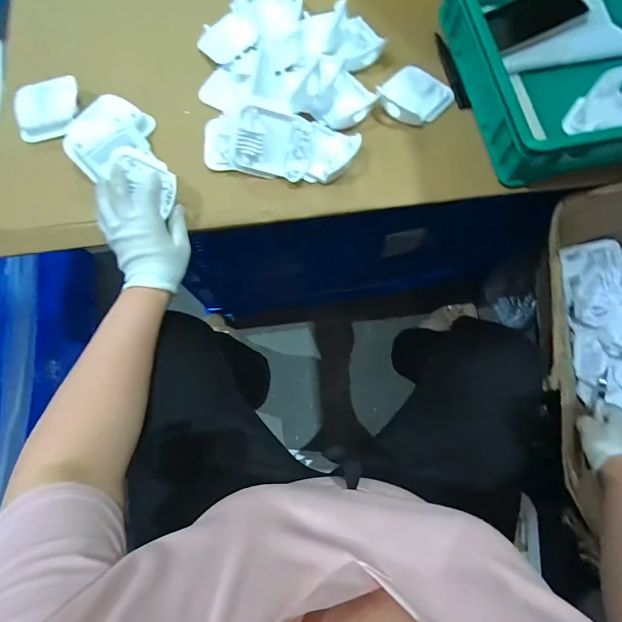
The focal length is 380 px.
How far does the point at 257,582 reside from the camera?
0.226 meters

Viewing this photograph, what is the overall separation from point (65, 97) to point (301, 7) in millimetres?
358

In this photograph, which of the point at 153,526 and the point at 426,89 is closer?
the point at 153,526

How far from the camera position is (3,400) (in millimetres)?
623

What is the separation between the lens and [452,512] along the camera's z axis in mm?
325

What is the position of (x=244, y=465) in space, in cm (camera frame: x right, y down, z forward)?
(-8.5, 19.7, 48.0)

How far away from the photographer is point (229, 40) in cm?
55.9

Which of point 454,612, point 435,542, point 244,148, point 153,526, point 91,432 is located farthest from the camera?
point 244,148

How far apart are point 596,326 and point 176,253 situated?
69.0cm

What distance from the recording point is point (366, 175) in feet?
1.666

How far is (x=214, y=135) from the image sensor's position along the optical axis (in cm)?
50.5

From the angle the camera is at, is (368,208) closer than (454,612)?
No

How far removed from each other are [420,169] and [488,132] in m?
0.105

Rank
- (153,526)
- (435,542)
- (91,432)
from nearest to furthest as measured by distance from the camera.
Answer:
(435,542) < (91,432) < (153,526)

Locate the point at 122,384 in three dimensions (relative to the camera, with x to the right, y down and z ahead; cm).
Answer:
(-19.1, 7.4, 38.1)

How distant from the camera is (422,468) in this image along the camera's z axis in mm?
525

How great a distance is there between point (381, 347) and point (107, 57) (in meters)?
0.799

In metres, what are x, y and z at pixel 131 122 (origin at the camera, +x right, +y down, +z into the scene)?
(-0.235, -0.247, 0.492)

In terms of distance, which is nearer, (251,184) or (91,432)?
(91,432)

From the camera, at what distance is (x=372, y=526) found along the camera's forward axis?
28.1 centimetres

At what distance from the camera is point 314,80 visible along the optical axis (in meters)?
0.453

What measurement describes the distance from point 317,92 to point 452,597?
1.698 ft

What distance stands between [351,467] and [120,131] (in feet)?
1.612
